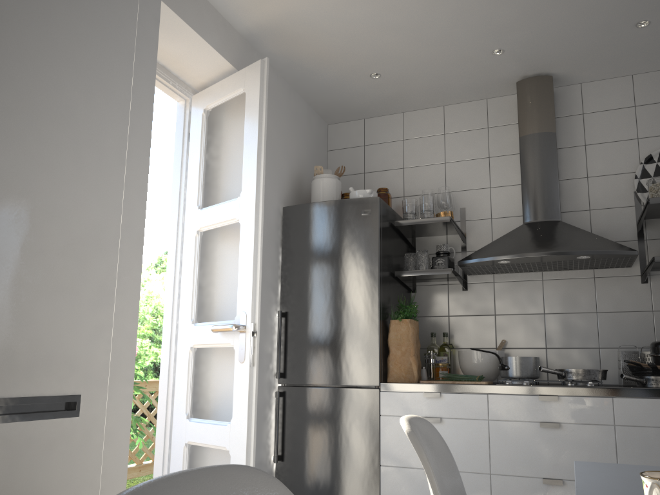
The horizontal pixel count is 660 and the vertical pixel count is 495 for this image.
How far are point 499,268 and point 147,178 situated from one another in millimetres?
2263

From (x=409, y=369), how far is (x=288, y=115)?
1.64 meters

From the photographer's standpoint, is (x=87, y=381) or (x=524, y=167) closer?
(x=87, y=381)

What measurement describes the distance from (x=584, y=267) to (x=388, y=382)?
127 centimetres

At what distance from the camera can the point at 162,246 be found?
39.5 ft

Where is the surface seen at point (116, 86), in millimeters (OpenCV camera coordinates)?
(-499, -429, 1339)

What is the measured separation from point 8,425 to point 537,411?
2160mm

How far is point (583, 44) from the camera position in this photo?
2962 millimetres

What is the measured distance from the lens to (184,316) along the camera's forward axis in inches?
110

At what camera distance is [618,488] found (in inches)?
45.3

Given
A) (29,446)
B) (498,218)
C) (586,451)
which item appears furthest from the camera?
(498,218)

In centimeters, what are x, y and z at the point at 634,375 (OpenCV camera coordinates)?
(144, 50, 270)

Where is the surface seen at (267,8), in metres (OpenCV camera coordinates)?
(-0.30, -1.23, 2.70)

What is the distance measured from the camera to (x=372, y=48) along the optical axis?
3017mm

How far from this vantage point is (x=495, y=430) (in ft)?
8.53

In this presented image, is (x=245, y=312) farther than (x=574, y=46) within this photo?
No

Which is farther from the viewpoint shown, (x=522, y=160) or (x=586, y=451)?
(x=522, y=160)

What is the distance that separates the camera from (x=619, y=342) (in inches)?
120

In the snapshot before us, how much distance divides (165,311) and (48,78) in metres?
1.82

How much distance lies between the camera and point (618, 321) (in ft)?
10.1

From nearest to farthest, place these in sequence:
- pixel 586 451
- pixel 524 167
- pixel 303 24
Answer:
pixel 586 451
pixel 303 24
pixel 524 167

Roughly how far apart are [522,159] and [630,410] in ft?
4.80

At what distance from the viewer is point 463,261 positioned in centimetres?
306
